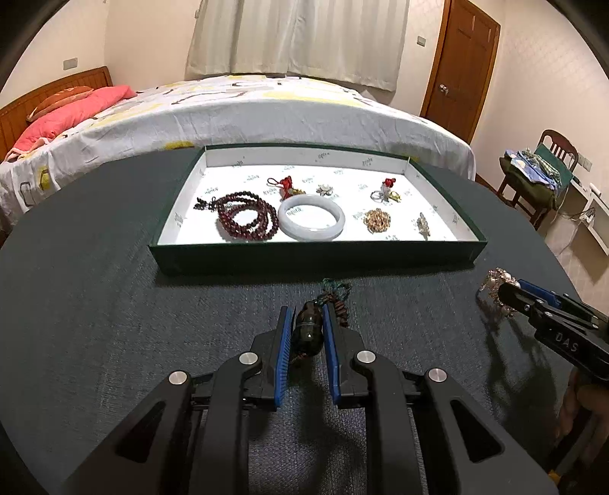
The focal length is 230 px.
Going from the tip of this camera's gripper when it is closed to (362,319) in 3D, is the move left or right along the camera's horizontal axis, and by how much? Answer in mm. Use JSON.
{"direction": "right", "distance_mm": 42}

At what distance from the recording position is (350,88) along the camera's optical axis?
1.52 m

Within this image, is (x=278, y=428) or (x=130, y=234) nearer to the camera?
(x=278, y=428)

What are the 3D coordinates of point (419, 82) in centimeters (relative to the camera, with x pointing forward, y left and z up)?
(150.0, -101.6, 156.0)

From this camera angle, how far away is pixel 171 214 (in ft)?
0.62

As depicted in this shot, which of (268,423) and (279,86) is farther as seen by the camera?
(279,86)

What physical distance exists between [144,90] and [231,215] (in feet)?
6.80

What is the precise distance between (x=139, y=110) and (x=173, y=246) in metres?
0.63

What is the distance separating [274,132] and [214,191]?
28.1 centimetres

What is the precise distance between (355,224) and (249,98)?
16.79 inches

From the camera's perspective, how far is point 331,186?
285 mm

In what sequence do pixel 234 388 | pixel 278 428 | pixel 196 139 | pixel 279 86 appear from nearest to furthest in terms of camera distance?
1. pixel 234 388
2. pixel 278 428
3. pixel 196 139
4. pixel 279 86

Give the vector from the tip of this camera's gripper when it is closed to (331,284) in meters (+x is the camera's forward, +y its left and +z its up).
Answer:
(0.047, -0.019, 0.012)

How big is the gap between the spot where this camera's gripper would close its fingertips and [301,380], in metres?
0.04

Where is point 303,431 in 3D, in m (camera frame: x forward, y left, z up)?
(0.107, 0.002, -0.102)

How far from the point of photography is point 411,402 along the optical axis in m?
0.06

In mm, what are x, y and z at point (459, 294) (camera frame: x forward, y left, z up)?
(194, -152, -40)

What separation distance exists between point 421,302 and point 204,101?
596 millimetres

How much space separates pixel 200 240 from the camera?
7.94 inches

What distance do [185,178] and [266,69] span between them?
5.512ft

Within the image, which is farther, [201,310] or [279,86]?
[279,86]

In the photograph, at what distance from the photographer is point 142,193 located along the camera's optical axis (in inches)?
10.33

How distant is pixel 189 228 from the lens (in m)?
0.21

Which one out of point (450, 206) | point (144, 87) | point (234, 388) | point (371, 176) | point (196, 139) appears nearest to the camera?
point (234, 388)

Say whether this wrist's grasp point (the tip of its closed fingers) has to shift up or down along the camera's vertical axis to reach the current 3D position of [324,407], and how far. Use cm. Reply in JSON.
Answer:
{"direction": "down", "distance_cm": 5.8}

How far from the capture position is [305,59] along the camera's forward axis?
1290 millimetres

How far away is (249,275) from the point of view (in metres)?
0.18
